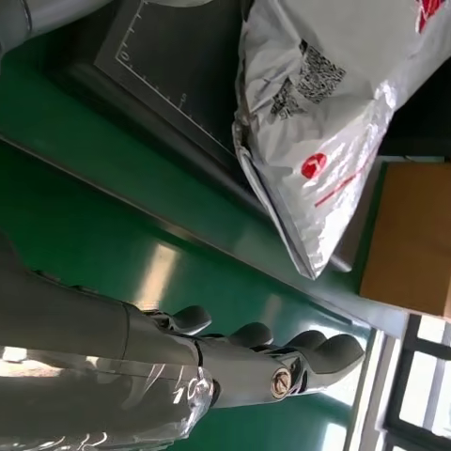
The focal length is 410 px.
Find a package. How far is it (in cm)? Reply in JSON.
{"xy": [340, 56], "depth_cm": 27.1}
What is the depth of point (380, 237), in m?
0.583
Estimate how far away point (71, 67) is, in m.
0.211
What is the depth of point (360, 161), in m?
0.304
